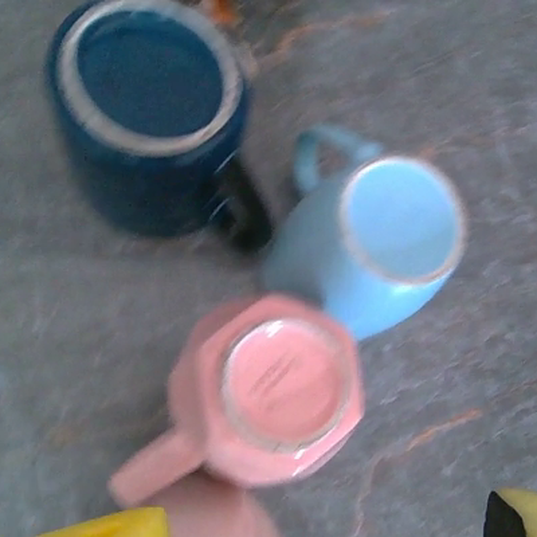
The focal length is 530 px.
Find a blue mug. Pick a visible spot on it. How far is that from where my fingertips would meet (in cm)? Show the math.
Where the fingertips would meet: pixel (326, 518), depth ≈ 9.4 cm
Blue mug: pixel (369, 245), depth ≈ 21.1 cm
Forward = object depth − fingertip depth = 21.1 − 9.4 = 11.7 cm
Right of the fingertips ≈ 1.9 cm
Down from the fingertips ≈ -6.6 cm
Distance = √(forward² + right² + down²) = √(11.7² + 1.9² + (-6.6)²) = 13.6 cm
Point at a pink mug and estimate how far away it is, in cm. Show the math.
Position in the image: (265, 383)
Opposite edges: (217, 309), (242, 485)
Size in the image = √((242 − 217)² + (485 − 309)²) = 178 px
Actual size ≈ 6.6 cm
Distance from the camera = focal length × actual size / size in the image = 530 × 6.6 / 178 = 19.7 cm
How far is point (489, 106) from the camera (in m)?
0.366
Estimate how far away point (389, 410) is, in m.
0.313
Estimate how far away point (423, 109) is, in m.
0.351
